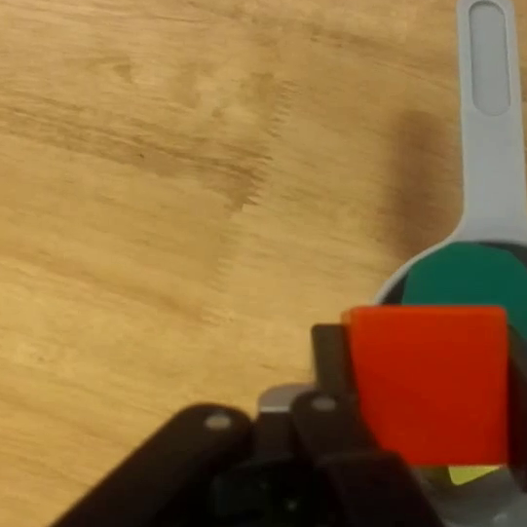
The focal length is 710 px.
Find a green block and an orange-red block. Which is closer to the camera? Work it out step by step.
Green block: pixel (469, 274), depth: about 19.9 cm
Orange-red block: pixel (430, 352), depth: about 15.1 cm
Compare the depths: 15.1 < 19.9
Closer: orange-red block
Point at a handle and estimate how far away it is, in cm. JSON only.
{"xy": [495, 212], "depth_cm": 21.1}
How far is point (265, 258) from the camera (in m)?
0.267
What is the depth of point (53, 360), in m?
0.256
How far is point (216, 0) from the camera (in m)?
0.287
